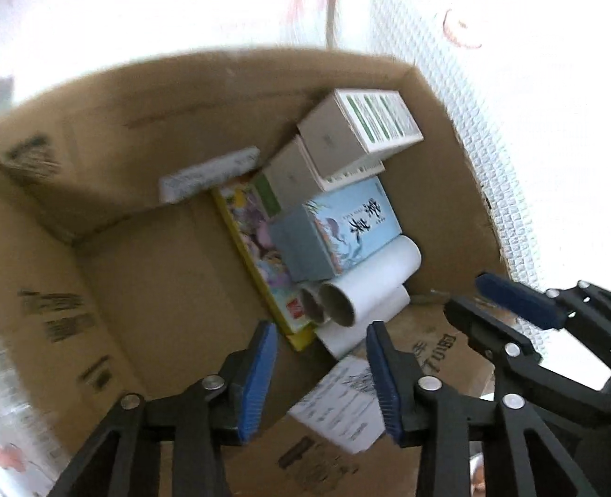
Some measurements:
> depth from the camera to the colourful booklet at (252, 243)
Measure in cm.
Approximately 26 centimetres.
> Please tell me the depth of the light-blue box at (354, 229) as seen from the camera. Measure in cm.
That's 23 centimetres.
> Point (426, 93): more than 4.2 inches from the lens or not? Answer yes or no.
Yes
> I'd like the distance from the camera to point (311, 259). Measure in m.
Roughly 0.23 metres.
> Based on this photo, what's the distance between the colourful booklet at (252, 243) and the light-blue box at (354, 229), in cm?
About 9 centimetres.
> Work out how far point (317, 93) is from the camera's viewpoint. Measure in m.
Close to 0.18 metres.
